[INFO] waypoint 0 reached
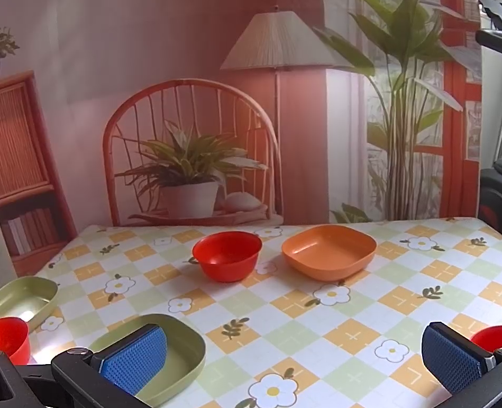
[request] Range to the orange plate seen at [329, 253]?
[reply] Approximately 705 mm.
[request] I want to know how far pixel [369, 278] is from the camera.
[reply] Depth: 615 mm.
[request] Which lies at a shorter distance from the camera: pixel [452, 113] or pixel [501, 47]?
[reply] That would be pixel [501, 47].
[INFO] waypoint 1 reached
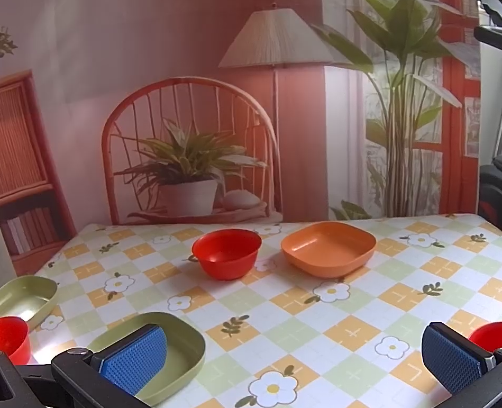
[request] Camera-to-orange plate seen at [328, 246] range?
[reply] Somewhere near 711 mm.
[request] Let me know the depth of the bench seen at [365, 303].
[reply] Close to 549 mm.
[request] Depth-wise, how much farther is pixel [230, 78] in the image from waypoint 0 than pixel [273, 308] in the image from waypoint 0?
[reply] Looks like 262 mm.
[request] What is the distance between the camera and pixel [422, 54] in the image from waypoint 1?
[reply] Approximately 811 mm.
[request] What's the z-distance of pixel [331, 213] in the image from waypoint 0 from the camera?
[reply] Approximately 966 mm.
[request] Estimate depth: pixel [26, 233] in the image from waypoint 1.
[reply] It's about 948 mm away.
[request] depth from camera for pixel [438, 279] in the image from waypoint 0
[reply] Depth: 586 mm.
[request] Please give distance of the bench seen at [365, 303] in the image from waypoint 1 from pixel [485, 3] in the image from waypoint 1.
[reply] Straight line: 778 mm.
